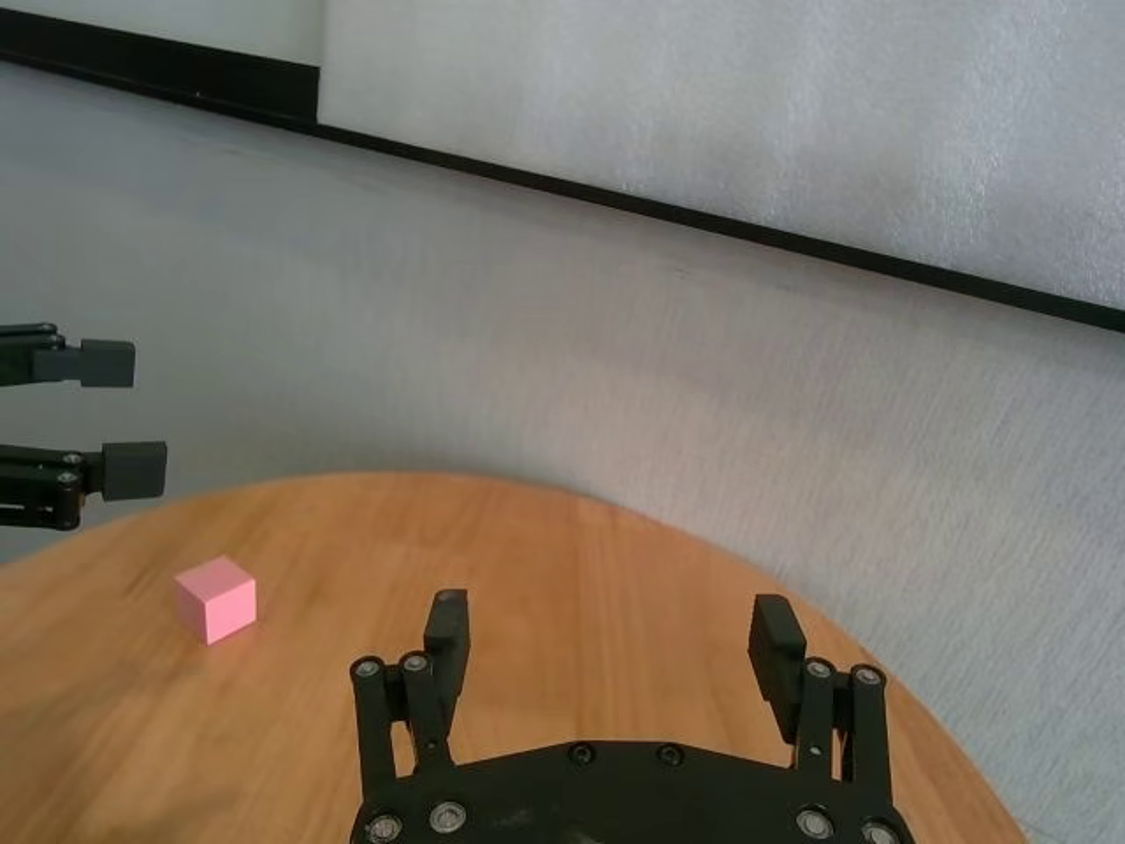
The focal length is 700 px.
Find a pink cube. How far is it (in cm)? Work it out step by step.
Pixel: (217, 596)
Edges: (181, 615), (254, 579)
Apparent size = sqrt((254 - 181)**2 + (615 - 579)**2) = 81 px
Physical size ~ 4.3 cm
Distance from the camera = focal length * physical size / apparent size = 700 * 4.3 / 81 = 37.2 cm
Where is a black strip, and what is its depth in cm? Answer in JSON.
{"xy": [271, 92], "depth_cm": 61.6}
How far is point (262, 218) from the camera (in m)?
0.696
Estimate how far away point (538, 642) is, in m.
0.424
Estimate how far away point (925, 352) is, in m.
0.441
